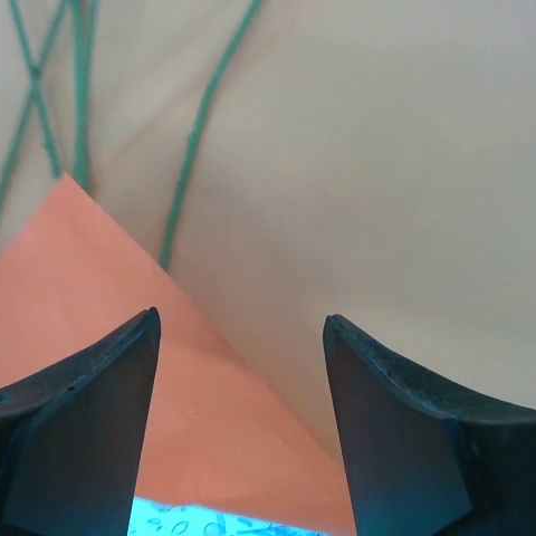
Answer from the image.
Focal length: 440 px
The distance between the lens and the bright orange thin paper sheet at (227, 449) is 24.5cm.
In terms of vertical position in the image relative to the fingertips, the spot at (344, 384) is further down.
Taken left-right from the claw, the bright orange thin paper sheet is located 0.9cm to the left.
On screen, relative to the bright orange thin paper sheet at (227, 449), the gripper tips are higher.
